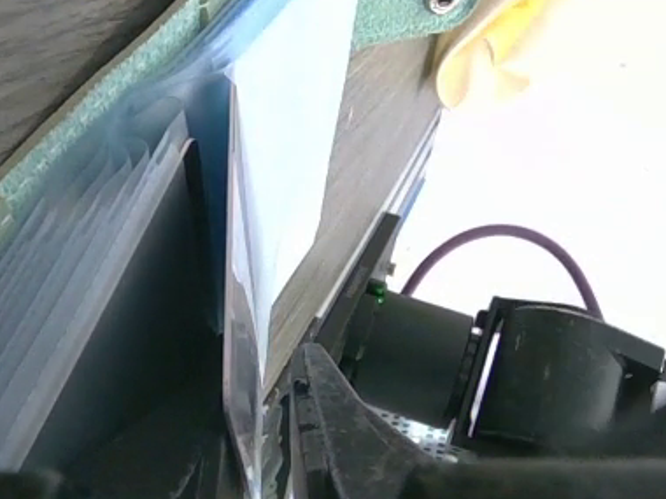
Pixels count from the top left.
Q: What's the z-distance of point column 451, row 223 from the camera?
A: About 71.0 centimeters.
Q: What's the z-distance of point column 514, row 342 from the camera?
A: About 37.3 centimeters.
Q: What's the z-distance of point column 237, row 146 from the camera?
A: About 11.4 centimeters.
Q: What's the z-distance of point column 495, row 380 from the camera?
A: About 36.9 centimeters.
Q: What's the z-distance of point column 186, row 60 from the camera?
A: About 10.3 centimeters.
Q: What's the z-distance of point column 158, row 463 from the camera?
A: About 8.0 centimeters.
